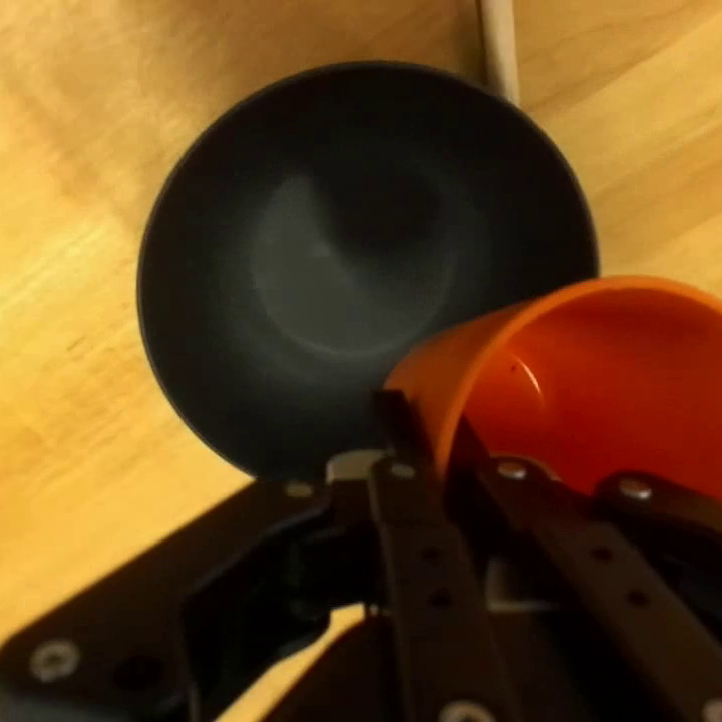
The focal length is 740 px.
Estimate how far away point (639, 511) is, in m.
0.12
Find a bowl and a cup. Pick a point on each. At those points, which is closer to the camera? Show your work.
Bowl: pixel (331, 271), depth ≈ 33.3 cm
Cup: pixel (652, 391), depth ≈ 18.8 cm
Compare the depths: 18.8 < 33.3
Closer to the camera: cup
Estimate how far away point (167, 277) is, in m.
0.29
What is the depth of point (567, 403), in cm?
21.6
